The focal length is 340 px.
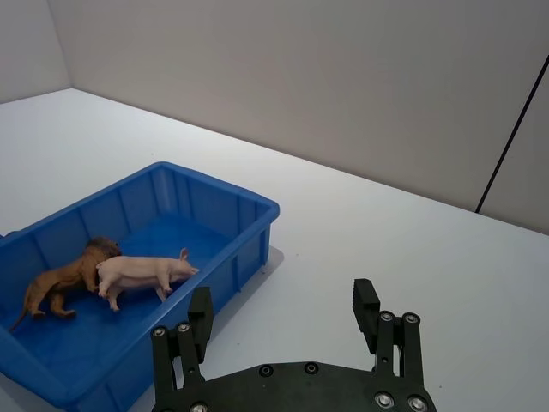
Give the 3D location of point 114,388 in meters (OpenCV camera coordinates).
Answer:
(-0.105, 0.121, 0.222)

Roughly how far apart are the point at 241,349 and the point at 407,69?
0.394 meters

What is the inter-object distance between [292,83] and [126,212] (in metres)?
0.320

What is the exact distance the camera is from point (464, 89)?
0.415m

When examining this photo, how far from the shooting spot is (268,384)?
107 mm

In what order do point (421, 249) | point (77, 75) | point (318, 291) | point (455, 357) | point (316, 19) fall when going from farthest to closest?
point (77, 75), point (316, 19), point (421, 249), point (318, 291), point (455, 357)

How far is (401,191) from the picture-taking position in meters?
0.511

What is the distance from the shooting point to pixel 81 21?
2.365 ft

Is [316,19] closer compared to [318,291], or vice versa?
[318,291]

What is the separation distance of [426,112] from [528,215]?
191mm

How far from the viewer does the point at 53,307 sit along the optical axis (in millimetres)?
305

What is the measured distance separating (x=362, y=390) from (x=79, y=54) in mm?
929

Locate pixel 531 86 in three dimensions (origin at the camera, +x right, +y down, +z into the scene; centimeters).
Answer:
(29.2, -13.6, 37.8)

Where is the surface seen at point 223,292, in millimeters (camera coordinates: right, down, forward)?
(-46, 80, 316)

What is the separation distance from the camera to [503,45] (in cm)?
37.6

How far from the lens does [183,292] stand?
0.833 feet

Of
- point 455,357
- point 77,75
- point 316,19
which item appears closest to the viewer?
point 455,357

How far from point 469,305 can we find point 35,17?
3.184ft

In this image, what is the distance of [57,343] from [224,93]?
18.44 inches

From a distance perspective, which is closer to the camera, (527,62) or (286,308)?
(286,308)

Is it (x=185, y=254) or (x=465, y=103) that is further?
(x=465, y=103)

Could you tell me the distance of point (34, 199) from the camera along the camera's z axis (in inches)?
18.22

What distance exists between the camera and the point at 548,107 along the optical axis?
14.91 inches
